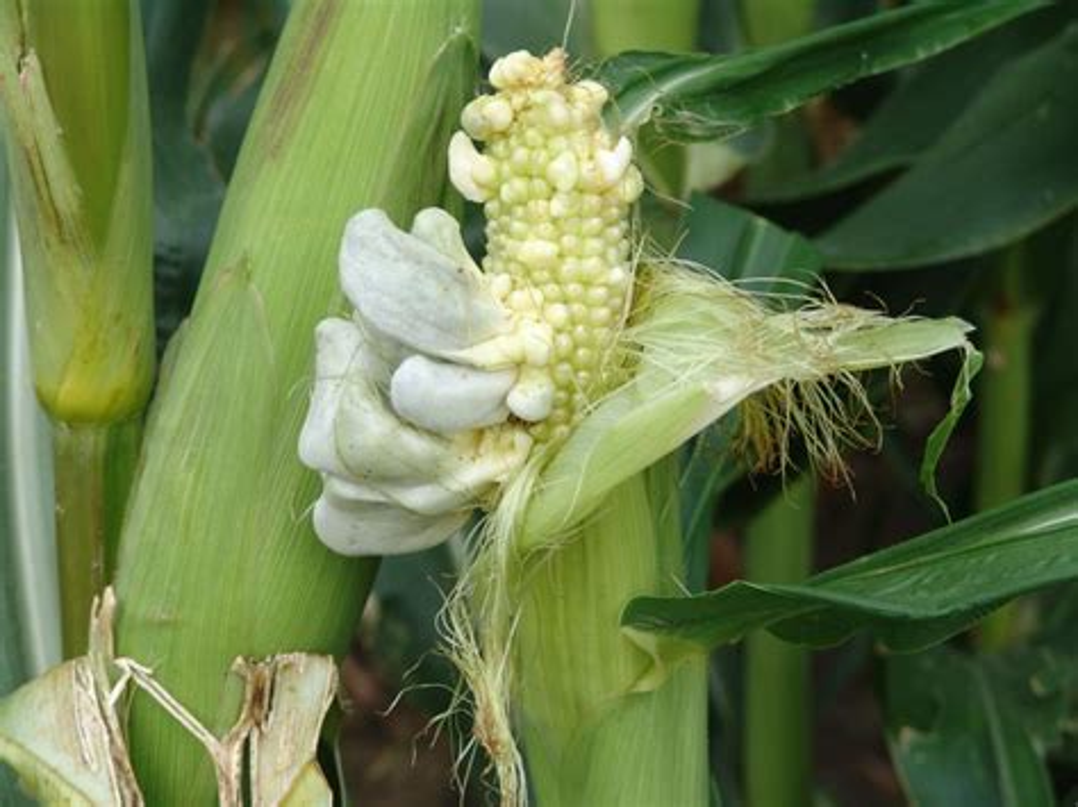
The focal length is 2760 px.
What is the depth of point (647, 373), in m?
0.85
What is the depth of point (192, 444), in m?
0.89
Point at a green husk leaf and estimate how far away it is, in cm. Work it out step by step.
Position in the image: (719, 378)
Opposite edges: (537, 483), (965, 323)
Size in the image = sqrt((965 - 537)^2 + (483 - 323)^2) = 457 px
Actual size: about 14.0 cm
Distance from the camera = focal length * actual size / size in the image = 2760 * 14.0 / 457 = 84.6 cm
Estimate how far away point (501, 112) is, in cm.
82.3
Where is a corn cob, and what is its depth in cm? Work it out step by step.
Position in the image: (551, 223)
Opposite edges: (528, 55), (565, 437)
Size in the image = sqrt((565 - 528)^2 + (437 - 55)^2) = 384 px
Actual size: about 11.5 cm
Distance from the camera = focal length * actual size / size in the image = 2760 * 11.5 / 384 = 82.7 cm
